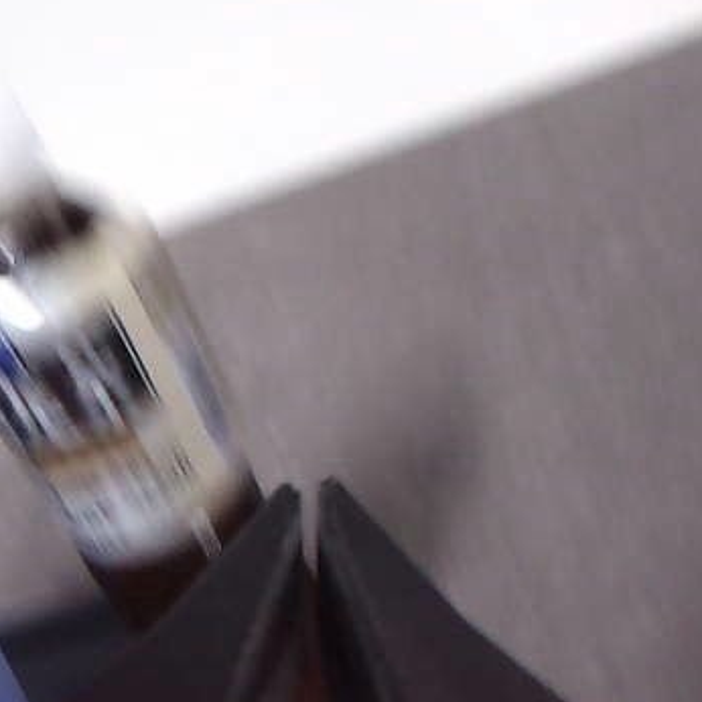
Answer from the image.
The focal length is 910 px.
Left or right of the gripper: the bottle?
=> left
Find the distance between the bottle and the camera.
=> ~21.7 centimetres
